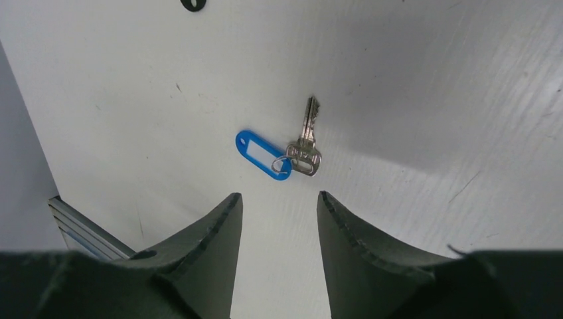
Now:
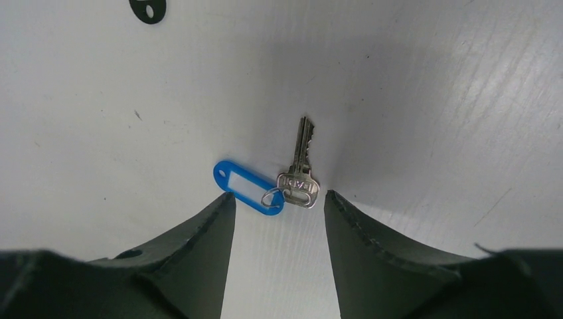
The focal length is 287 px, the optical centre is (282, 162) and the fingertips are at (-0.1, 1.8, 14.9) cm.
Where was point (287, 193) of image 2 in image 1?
[294, 162]
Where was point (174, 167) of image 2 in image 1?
[204, 133]
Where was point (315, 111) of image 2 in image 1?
[320, 92]
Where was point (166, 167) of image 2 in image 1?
[198, 132]
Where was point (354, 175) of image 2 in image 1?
[350, 150]
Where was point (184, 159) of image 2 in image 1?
[213, 126]
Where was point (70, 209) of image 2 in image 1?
[118, 164]
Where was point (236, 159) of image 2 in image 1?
[255, 129]
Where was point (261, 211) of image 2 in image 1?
[272, 176]
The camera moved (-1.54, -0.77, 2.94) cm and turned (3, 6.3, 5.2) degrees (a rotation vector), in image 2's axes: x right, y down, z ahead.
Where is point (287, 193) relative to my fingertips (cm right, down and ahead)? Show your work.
In image 1: (294, 162)
Lens distortion: small
Corrected for the turn = (294, 162) rotated by (-3, -6.3, -5.2) degrees = (263, 177)
Disparity in x = 263 - 287 = -24 px
Pixels from centre = 263 - 282 = -19 px
Depth = (focal length · move right - pixels from centre · move ahead) / disparity = (287 · (-1.54) - (-19) · 2.94) / (-24) = (-441.98 - (-55.86)) / (-24) = -386.12 / (-24) = 16.1 cm
Right of the camera = (x - centre x) · depth / focal length = (287 - 282) · 16.1 / 287 = 0.3 cm
Down from the camera = (y - centre y) · depth / focal length = (193 - 162) · 16.1 / 287 = 1.7 cm
Offset = (right, down, depth) - fingertips = (0.3, 1.7, 16.1) - (-0.1, 1.8, 14.9) = (0.4, -0.1, 1.2) cm
Between the fingers? maybe
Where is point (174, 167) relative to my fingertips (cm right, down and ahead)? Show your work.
In image 1: (204, 133)
Lens distortion: small
Corrected for the turn = (204, 133) rotated by (-3, -6.3, -5.2) degrees = (168, 156)
Disparity in y = 156 - 167 = -11 px
Pixels from centre = 156 - 162 = -6 px
Depth = (focal length · move down - pixels from centre · move ahead) / disparity = (287 · (-0.77) - (-6) · 2.94) / (-11) = (-220.99 - (-17.64)) / (-11) = -203.35 / (-11) = 18.5 cm
Right of the camera = (x - centre x) · depth / focal length = (174 - 282) · 18.5 / 287 = -7.0 cm
Down from the camera = (y - centre y) · depth / focal length = (167 - 162) · 18.5 / 287 = 0.3 cm
Offset = (right, down, depth) - fingertips = (-7.0, 0.3, 18.5) - (-0.1, 1.8, 14.9) = (-6.9, -1.5, 3.6) cm
Between the fingers? no
